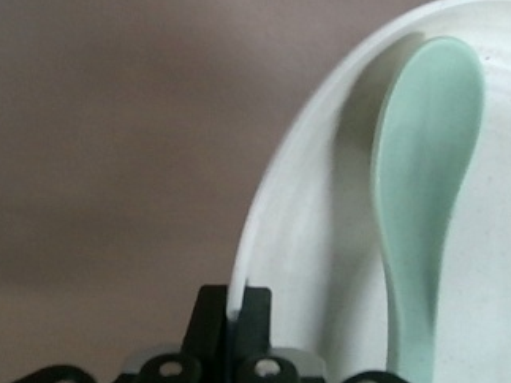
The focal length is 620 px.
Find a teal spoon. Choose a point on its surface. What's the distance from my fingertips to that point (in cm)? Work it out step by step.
Where the fingertips would meet: at (233, 346), depth ≈ 16.4 cm
Teal spoon: at (431, 116), depth ≈ 17.4 cm
Forward = object depth - fingertip depth = 17.4 - 16.4 = 1.0 cm
Right of the fingertips ≈ 5.5 cm
Down from the fingertips ≈ -6.2 cm
Total distance = √(forward² + right² + down²) = √(1.0² + 5.5² + (-6.2)²) = 8.3 cm
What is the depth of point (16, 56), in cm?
35.5
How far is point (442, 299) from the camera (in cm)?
19.5
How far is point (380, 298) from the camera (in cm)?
18.1
